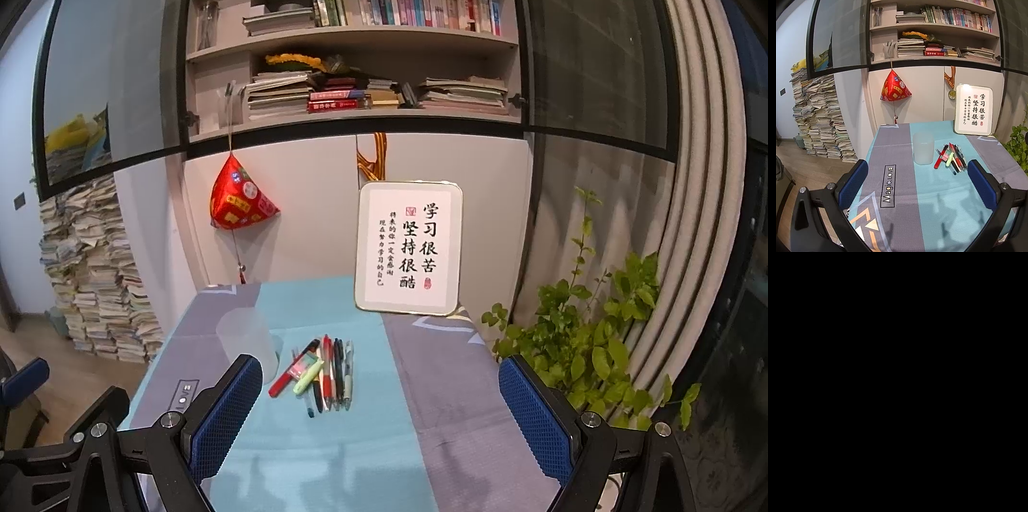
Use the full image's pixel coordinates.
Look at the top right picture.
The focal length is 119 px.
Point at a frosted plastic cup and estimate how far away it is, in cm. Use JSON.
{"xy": [923, 148], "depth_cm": 35.9}
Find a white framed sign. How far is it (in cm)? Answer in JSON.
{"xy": [974, 110], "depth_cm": 52.9}
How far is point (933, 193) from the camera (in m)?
0.29
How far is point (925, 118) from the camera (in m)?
0.90
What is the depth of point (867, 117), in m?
0.80
